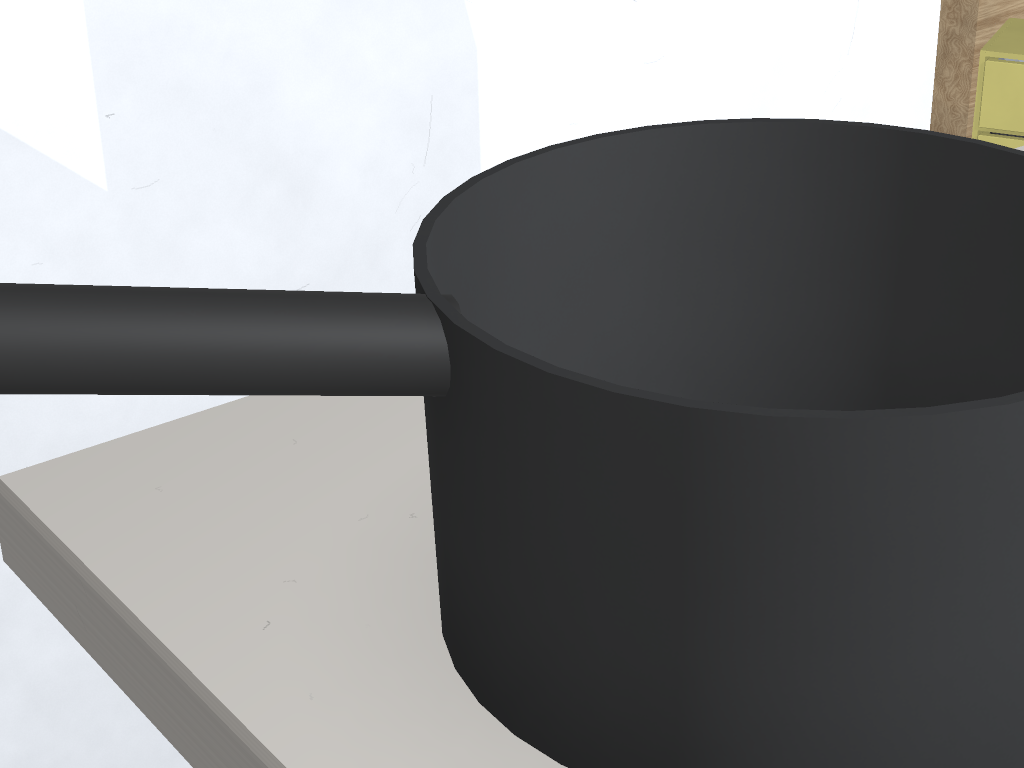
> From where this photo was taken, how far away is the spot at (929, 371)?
Approx. 483 millimeters.
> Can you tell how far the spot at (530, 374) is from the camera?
Approx. 345 millimeters.
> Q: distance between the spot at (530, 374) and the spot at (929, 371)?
Approx. 176 millimeters.
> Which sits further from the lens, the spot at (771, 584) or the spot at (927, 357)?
The spot at (927, 357).
